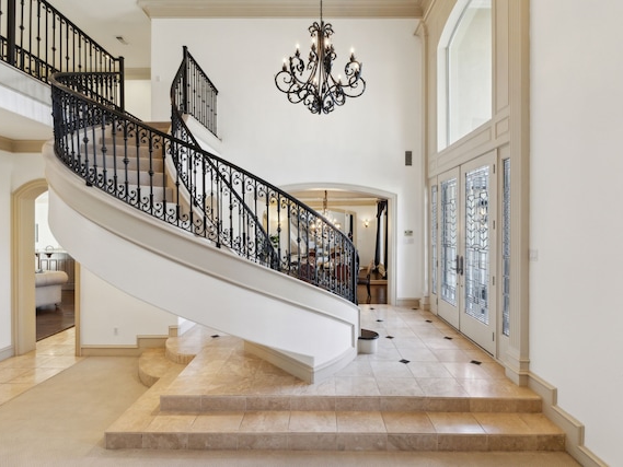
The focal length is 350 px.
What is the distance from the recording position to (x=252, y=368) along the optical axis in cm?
397

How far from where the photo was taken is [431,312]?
20.8 ft

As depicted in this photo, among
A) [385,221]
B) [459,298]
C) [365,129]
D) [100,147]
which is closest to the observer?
[100,147]

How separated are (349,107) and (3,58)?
5102 mm

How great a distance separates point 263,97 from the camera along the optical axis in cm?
683

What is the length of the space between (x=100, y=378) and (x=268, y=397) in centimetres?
293

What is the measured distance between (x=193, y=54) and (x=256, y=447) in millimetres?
6889

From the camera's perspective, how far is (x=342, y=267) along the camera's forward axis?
437 centimetres

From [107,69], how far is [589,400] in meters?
9.45

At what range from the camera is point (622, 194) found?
229cm

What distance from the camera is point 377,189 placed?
6.75m

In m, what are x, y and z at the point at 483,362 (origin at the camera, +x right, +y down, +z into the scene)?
(2.02, 1.52, 4.02)

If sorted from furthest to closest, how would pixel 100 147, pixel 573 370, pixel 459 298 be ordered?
pixel 459 298 > pixel 100 147 > pixel 573 370

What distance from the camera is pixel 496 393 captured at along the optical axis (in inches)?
129

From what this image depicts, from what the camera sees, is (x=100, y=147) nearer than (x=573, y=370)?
No

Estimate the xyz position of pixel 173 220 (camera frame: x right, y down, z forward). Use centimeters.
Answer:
(-129, -12, 325)

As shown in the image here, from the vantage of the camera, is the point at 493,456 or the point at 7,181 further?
the point at 7,181

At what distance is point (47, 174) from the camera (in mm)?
3395

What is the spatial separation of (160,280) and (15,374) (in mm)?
3885

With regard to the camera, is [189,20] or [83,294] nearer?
[83,294]

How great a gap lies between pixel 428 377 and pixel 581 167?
2422 millimetres

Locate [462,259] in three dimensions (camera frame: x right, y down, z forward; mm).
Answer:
(2228, 387, 5042)

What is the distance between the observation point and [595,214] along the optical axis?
8.32 feet
